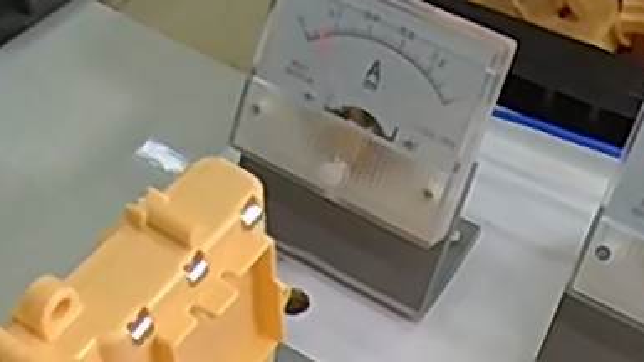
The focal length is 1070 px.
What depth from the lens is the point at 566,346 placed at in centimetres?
27.0

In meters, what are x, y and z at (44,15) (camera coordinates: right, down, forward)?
(-0.121, -0.072, 0.470)

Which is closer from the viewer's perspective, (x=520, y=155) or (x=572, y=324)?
(x=572, y=324)

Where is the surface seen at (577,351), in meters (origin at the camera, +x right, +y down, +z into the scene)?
(0.064, 0.043, 0.268)

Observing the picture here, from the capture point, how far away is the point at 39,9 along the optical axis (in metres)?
0.464

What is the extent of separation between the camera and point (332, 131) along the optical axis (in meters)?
0.279

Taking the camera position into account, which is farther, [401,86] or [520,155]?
[520,155]

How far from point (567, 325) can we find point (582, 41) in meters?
0.159

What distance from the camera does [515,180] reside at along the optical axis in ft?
1.057

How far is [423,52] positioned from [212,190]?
0.076 metres

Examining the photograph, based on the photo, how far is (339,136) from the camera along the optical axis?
11.00 inches

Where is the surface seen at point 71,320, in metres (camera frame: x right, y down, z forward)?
(-0.046, 0.026, 0.200)

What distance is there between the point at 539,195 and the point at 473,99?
68mm

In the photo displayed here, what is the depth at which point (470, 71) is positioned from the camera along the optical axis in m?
0.261

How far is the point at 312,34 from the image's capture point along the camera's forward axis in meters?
0.277

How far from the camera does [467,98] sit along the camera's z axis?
10.33 inches

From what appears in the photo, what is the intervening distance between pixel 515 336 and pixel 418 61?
0.268 ft

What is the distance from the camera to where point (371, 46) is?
272 millimetres

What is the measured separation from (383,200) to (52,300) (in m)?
0.104
